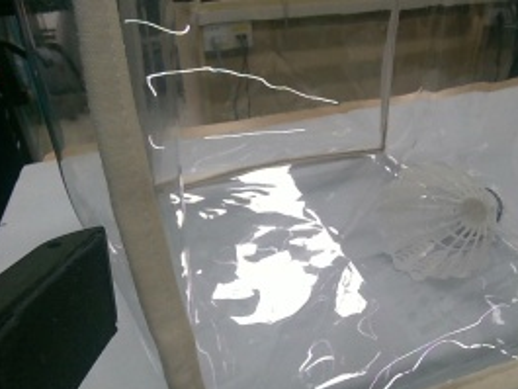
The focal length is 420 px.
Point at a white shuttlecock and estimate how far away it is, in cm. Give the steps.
Location: (440, 212)
Edge pixels: (382, 220), (499, 220)
Apparent size = 499 − 382 = 117 px
Real size ≈ 7.4 cm
Distance = focal length × real size / apparent size = 420 × 7.4 / 117 = 26.6 cm
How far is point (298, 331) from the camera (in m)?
0.201
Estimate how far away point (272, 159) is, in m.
0.377
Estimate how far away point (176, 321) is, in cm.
12.0
